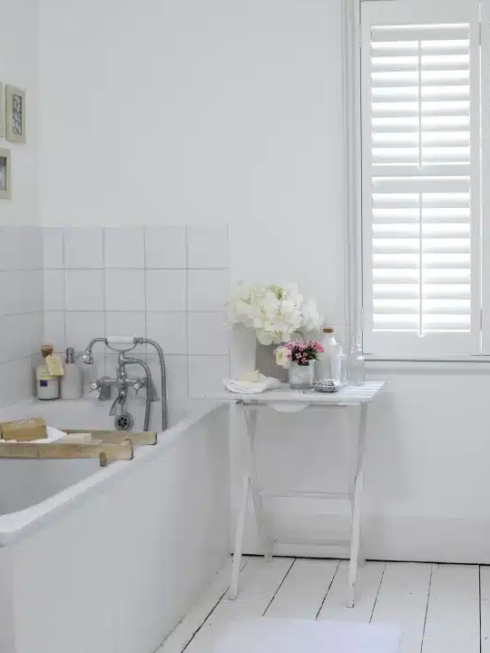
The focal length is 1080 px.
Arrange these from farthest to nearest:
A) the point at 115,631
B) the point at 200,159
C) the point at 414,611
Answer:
the point at 200,159 → the point at 414,611 → the point at 115,631

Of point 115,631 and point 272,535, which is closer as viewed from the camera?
point 115,631

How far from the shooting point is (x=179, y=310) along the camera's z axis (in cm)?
414

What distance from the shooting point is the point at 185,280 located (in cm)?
412

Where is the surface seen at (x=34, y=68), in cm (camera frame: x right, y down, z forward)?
(-80, -98, 415)

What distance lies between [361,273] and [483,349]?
0.53 metres

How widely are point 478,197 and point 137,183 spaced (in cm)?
128

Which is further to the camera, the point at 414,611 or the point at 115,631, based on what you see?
the point at 414,611

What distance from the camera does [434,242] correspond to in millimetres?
3926

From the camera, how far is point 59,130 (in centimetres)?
419

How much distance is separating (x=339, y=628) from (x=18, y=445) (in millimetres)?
1137

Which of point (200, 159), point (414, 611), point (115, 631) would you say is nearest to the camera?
point (115, 631)

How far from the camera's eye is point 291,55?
402 centimetres

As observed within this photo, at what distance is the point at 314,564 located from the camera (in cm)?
402

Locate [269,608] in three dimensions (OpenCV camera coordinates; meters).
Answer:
(0.08, 0.93, 3.50)

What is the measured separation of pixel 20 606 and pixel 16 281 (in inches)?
75.4

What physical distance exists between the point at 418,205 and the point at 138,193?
3.50 ft

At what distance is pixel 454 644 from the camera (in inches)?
124

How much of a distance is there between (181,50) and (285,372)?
1273 mm

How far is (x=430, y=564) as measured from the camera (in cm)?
398

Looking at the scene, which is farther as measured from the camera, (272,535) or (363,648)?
(272,535)

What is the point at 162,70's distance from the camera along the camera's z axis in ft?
13.5

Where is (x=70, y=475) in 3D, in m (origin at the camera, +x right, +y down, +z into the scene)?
(-0.52, 0.44, 3.20)
